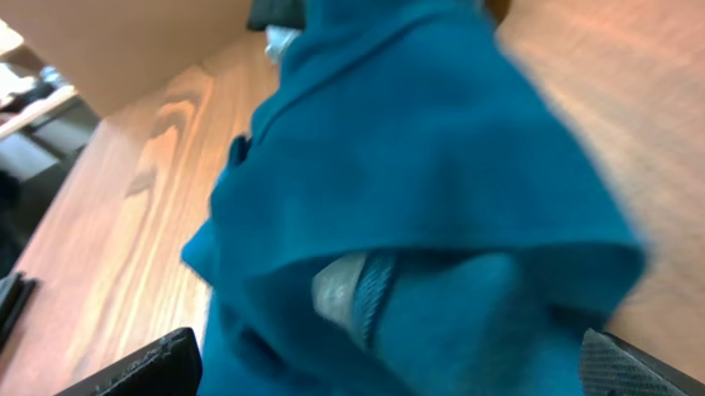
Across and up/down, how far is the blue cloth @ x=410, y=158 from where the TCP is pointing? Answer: 3 mm right, 33 mm up.
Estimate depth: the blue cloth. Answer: 117 mm.
